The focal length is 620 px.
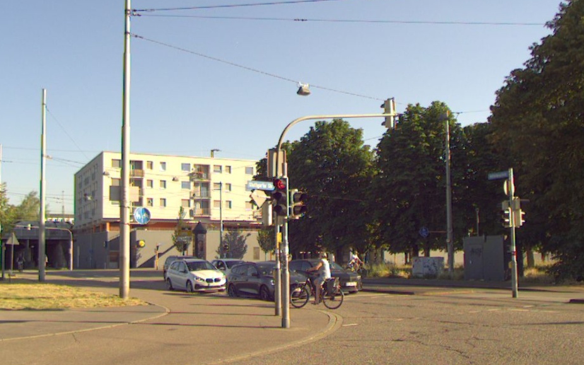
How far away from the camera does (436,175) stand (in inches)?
1920

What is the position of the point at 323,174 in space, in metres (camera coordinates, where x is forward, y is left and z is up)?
(55.23, -2.76, 0.59)

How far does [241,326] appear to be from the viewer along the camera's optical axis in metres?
12.9

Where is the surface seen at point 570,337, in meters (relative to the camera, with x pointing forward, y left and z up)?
(10.30, -4.55, -2.45)

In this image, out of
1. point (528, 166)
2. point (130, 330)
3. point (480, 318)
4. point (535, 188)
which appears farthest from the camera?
point (535, 188)

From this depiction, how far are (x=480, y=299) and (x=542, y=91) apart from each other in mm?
21060

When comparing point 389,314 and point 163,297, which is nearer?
point 389,314

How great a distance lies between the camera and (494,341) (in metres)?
10.2

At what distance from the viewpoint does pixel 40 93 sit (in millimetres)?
34162

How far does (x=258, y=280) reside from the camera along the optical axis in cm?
2281

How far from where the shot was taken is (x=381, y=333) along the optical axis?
1174 cm

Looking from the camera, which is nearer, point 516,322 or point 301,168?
point 516,322

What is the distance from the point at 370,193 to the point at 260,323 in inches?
1563

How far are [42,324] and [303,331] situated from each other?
5365mm

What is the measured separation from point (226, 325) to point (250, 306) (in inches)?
166

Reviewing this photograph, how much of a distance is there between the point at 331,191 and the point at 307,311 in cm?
3903

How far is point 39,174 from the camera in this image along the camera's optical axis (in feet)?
110

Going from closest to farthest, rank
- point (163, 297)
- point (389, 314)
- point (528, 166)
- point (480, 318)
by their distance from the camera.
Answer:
point (480, 318) → point (389, 314) → point (163, 297) → point (528, 166)

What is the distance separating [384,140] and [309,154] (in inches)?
308

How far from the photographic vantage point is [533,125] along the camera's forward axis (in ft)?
108

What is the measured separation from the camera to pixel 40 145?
33650 millimetres

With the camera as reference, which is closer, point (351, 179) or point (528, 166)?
point (528, 166)

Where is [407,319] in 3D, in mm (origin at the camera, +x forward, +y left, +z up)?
(13893, -2566, -2948)
